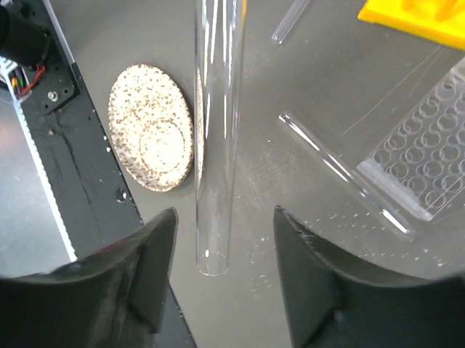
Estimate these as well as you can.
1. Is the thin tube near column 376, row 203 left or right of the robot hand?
right
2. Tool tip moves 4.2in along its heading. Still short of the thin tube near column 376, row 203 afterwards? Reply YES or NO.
NO
